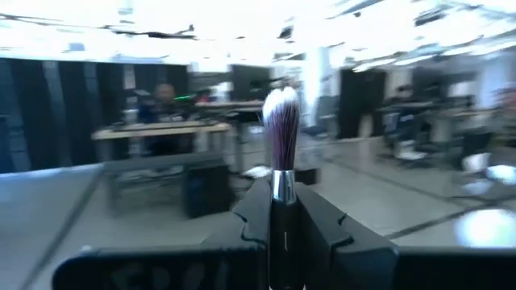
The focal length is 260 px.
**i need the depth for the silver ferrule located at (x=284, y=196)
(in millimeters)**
Approximately 90 millimeters.

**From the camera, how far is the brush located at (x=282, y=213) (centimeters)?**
The depth is 8.5 centimeters.

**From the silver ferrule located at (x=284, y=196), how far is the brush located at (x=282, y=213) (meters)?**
0.007 meters

